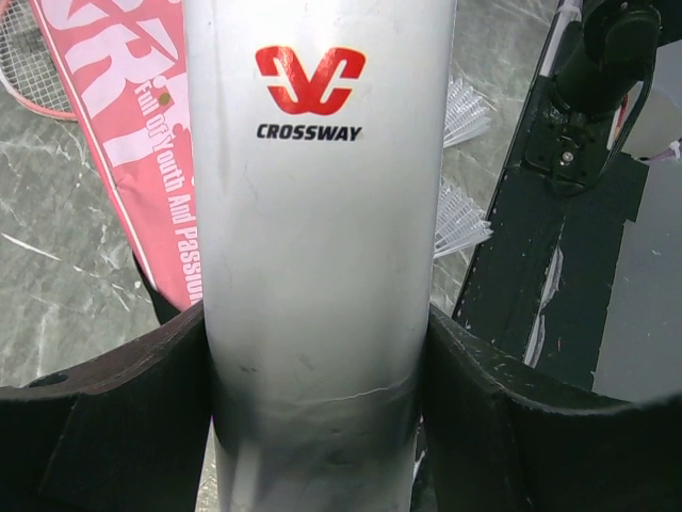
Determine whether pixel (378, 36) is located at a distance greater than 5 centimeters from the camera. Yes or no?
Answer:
Yes.
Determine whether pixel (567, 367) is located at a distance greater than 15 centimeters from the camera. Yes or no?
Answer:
Yes.
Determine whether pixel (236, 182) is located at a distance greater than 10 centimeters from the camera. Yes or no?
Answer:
No.
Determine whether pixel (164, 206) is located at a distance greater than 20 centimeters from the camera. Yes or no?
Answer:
Yes.
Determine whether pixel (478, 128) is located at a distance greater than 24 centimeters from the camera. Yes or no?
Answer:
Yes.
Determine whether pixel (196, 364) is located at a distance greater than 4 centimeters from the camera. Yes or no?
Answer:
Yes.
